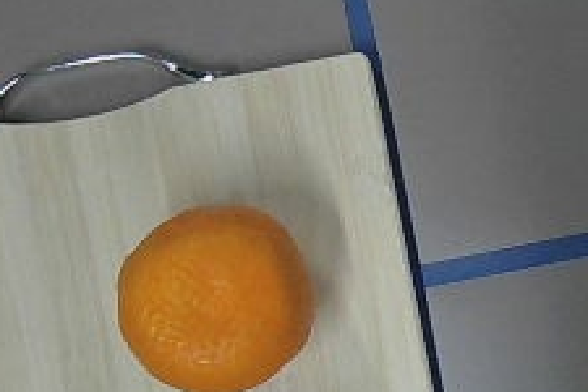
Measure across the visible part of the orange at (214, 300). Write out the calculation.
True size ≈ 6.9 cm
Edge pixels: (118, 300), (312, 300)
Size in the image = 312 - 118 = 194 px
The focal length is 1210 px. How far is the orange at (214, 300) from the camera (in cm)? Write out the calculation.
Distance = focal length * true size / size in the image = 1210 * 6.9 / 194 = 43.0 cm
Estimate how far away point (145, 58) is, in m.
0.504
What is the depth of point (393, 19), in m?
0.500
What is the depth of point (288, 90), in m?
0.496
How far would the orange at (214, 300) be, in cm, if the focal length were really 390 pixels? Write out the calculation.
Distance = focal length * true size / size in the image = 390 * 6.9 / 194 = 13.9 cm
